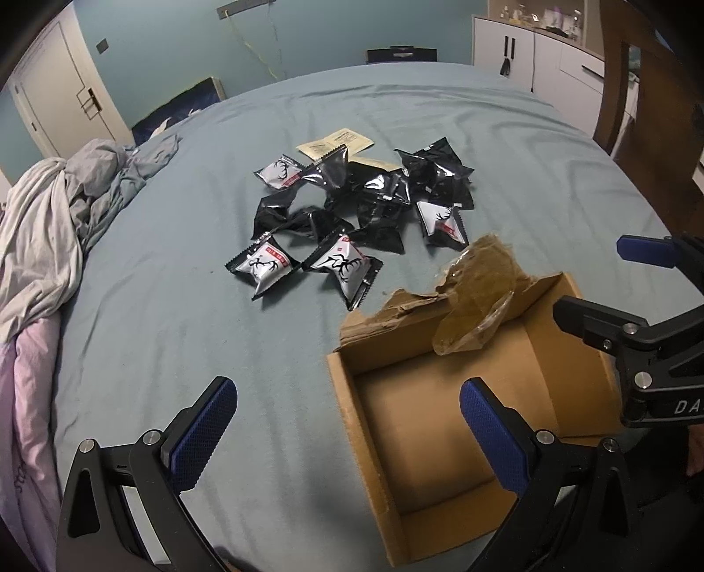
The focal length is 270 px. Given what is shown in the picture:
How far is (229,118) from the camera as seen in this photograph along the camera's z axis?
530mm

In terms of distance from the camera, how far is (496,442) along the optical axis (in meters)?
0.073

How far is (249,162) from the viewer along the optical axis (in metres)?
0.383

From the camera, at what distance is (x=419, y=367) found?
0.208 meters

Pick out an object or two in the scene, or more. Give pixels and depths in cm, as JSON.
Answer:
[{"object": "sheet", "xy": [176, 308], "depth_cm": 26.3}]

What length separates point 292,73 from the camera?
1.190 metres

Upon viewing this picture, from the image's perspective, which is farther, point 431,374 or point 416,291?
point 416,291

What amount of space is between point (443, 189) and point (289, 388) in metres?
0.256

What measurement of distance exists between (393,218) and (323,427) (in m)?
0.199

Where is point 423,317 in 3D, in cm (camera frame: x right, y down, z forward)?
(4.0, 0.9, 14.3)

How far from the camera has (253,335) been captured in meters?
0.236

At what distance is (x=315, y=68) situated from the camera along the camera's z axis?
3.890ft

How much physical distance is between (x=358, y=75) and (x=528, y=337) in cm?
75.6

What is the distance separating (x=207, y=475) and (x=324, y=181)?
303 millimetres

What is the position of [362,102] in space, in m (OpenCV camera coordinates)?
(0.027, -0.406, 0.452)

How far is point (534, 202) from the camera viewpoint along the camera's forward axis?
277mm

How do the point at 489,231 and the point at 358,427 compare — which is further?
the point at 489,231

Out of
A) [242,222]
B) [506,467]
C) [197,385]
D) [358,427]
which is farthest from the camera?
[242,222]
